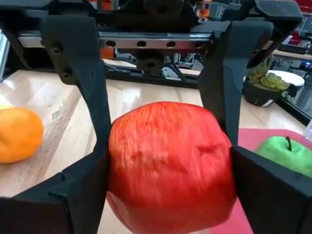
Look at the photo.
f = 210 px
How far away does the surface at 34,151 sit from the point where this was shot? Measure in centimetres. Reply in plain English. The camera sees the surface at 34,151 at a depth of 28.0 cm.
What's the range from the camera to the surface at 12,141? Measure in centimetres. Reply in plain English. The surface at 12,141 appears at a camera distance of 25.0 cm.
How far off is the green apple seen at 286,156 from whoever took this picture? Measure in centimetres. Reply in plain English. The distance from the camera to the green apple seen at 286,156 comes out to 27.2 cm.
Which has the larger distance to the camera, the surface at 137,45 or the surface at 76,112? Reply in plain English. Of the pair the surface at 137,45 and the surface at 76,112, the one farther out is the surface at 76,112.
Out of the surface at 45,23 and the surface at 113,115, which one is the farther away? Reply in plain English. Looking at the surface at 45,23 and the surface at 113,115, the one further back is the surface at 113,115.
camera to the surface at 103,84 distance pls
Measure in centimetres. Reply in plain English. From the lens, the surface at 103,84 is about 11.6 cm away.
